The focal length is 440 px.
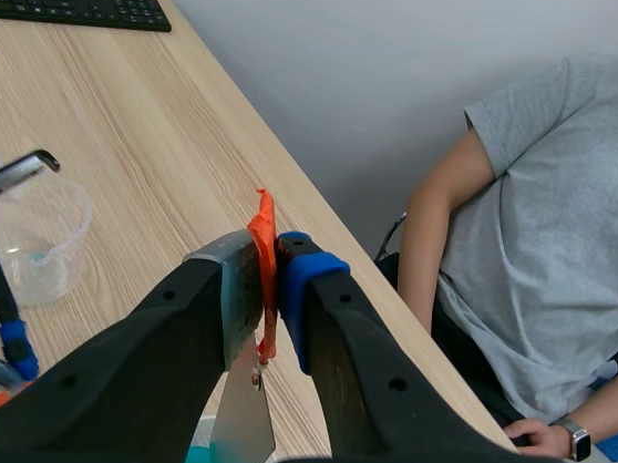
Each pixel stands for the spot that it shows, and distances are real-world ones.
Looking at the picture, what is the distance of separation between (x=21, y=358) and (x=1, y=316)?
0.86 inches

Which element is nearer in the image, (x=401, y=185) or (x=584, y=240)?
(x=584, y=240)

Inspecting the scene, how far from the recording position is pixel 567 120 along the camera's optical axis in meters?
0.686

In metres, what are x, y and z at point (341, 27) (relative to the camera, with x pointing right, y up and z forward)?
(0.061, 0.380, 0.806)

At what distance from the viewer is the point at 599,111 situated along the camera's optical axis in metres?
0.665

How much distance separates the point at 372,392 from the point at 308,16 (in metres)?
0.845

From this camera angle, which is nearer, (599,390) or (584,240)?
(584,240)

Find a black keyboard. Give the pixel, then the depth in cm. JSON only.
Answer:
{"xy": [62, 0], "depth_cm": 62.1}

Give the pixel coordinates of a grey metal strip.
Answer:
(239, 418)

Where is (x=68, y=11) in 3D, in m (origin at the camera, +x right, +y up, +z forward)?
(-0.342, 0.313, 0.614)

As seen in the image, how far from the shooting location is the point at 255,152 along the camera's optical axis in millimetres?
609

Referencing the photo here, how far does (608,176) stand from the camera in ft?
2.133

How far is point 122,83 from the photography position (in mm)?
585

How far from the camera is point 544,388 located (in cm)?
69.3

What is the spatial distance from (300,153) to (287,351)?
65.5 cm

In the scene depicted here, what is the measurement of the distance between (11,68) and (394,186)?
78.4 cm

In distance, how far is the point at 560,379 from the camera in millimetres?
703

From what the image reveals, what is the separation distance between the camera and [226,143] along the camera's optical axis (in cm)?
59.6

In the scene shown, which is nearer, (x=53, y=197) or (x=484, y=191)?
(x=53, y=197)
